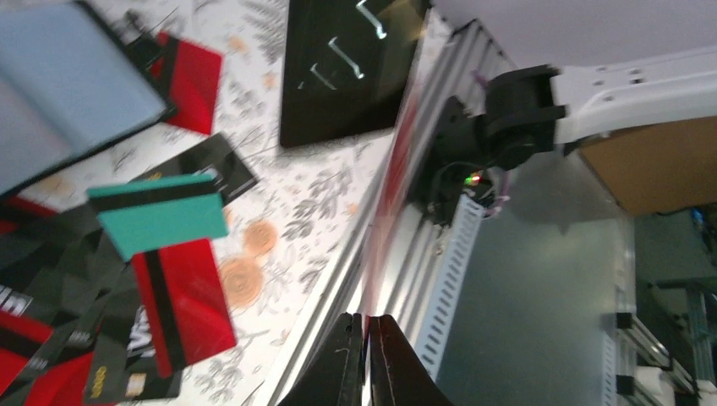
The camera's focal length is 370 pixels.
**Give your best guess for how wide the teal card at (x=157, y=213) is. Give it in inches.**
2.0 inches or so.

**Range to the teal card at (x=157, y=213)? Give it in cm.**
Looks like 26.6 centimeters.

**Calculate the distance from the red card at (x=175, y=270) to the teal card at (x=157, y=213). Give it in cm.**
Approximately 4.3 centimeters.

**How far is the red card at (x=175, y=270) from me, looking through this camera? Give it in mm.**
Roughly 263 millimeters from the viewpoint.

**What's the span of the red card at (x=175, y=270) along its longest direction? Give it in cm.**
Probably 8.4 centimeters.

